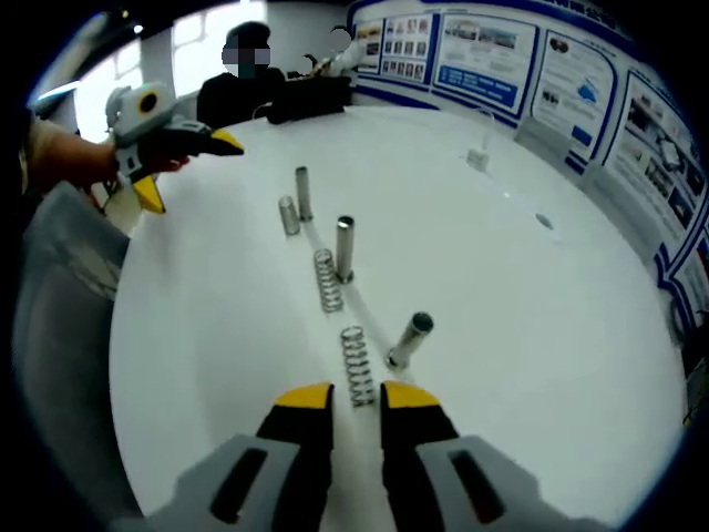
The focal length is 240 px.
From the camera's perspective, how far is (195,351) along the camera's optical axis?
135 mm

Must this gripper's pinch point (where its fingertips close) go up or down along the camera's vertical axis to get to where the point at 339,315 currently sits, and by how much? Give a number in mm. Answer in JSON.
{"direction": "up", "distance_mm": 31}

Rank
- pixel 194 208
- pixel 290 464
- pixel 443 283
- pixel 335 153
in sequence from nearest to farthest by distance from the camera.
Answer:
pixel 290 464 → pixel 443 283 → pixel 194 208 → pixel 335 153

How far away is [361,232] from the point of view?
22.5cm

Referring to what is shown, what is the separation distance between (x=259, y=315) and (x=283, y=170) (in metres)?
0.24

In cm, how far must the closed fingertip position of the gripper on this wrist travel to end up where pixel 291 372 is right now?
4.8

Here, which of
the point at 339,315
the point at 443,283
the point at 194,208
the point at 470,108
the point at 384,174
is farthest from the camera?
the point at 470,108

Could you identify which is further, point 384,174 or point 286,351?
point 384,174

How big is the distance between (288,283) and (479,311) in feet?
0.52

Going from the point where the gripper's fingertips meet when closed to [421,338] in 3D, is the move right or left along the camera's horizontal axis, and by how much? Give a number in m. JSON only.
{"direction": "right", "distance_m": 0.026}

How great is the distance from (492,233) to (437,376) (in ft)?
0.63

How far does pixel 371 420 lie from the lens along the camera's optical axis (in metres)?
0.12

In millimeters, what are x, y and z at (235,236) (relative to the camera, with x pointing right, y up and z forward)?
(-125, 37, 212)

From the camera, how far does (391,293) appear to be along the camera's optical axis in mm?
182

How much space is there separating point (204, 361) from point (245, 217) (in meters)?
0.16

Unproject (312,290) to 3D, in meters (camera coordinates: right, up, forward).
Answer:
(-0.035, -0.014, 0.179)

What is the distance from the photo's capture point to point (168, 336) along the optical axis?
0.14 meters

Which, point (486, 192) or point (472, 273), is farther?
point (486, 192)

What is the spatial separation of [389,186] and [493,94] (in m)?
2.27

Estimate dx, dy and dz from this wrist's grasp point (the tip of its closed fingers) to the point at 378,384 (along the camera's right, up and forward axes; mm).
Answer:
(9, -9, 11)

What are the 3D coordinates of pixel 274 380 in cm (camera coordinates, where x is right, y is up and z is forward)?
(-5.4, -6.9, 13.2)

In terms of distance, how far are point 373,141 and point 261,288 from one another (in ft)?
1.22

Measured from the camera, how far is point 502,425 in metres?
0.12

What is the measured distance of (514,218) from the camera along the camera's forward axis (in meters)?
0.28

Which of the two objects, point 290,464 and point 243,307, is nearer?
point 290,464

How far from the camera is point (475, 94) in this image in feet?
5.18

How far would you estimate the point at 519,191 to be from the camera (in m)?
0.34
